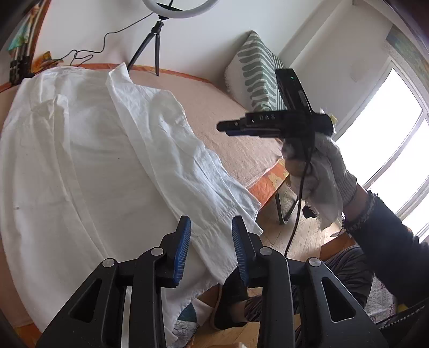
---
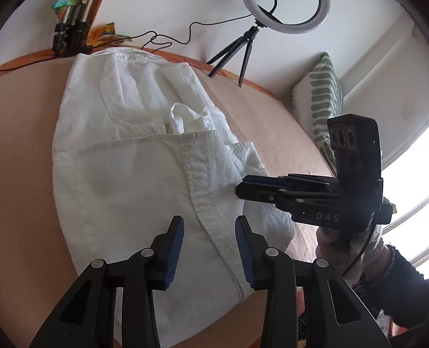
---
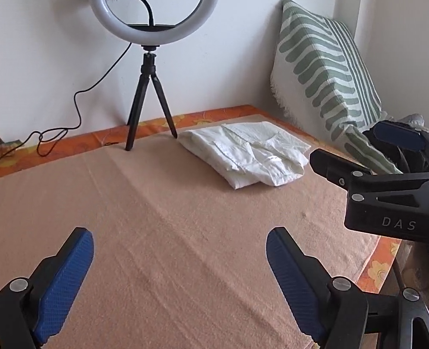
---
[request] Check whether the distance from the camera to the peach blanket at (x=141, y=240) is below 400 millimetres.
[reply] yes
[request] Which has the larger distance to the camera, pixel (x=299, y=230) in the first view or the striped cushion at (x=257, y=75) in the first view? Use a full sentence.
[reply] Of pixel (x=299, y=230) in the first view and the striped cushion at (x=257, y=75) in the first view, the one farther from the camera is pixel (x=299, y=230) in the first view.
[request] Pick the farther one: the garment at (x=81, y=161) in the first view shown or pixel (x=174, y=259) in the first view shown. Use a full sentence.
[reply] Measured from the camera, the farther of the garment at (x=81, y=161) in the first view shown and pixel (x=174, y=259) in the first view shown is the garment at (x=81, y=161) in the first view shown.
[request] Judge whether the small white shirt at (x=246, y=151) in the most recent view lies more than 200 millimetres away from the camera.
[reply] yes
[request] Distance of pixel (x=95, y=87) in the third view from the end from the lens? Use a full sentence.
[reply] The depth of pixel (x=95, y=87) in the third view from the end is 251 millimetres.
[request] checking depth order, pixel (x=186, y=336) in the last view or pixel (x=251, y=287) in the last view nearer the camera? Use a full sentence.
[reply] Measured from the camera, the closer of pixel (x=186, y=336) in the last view and pixel (x=251, y=287) in the last view is pixel (x=186, y=336) in the last view.
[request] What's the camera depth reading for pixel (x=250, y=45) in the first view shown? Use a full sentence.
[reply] From where the picture was taken, pixel (x=250, y=45) in the first view shown is about 667 millimetres away.
